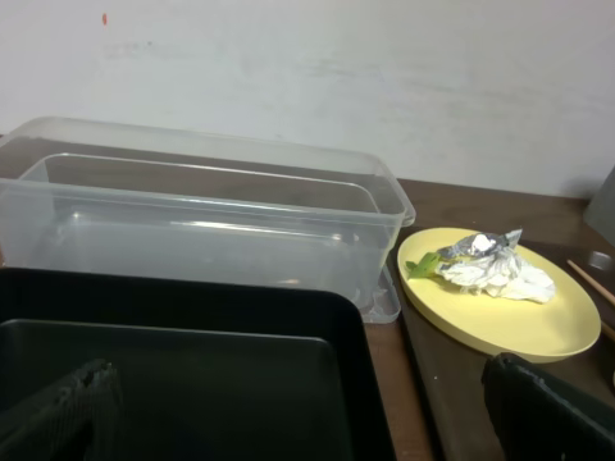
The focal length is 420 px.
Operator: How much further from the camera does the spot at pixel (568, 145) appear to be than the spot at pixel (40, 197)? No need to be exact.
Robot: Relative to the spot at pixel (40, 197), the spot at pixel (568, 145) is further back by 36 cm.
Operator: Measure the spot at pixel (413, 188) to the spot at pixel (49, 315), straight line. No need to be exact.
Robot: The actual distance between the spot at pixel (413, 188) and the spot at pixel (49, 315) is close to 49 cm.
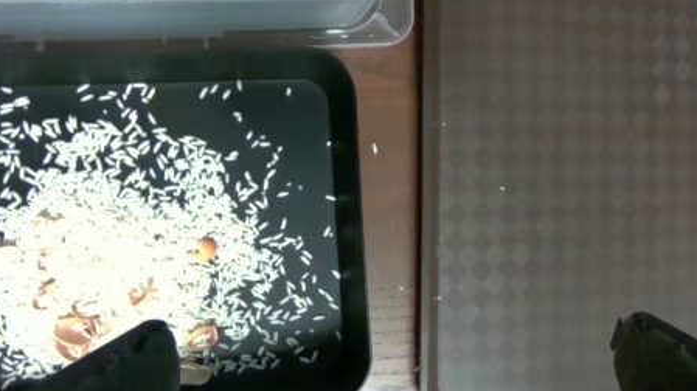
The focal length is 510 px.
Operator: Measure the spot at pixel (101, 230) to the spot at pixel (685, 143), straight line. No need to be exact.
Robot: The actual distance between the spot at pixel (101, 230) and the spot at pixel (685, 143) is close to 37 cm.
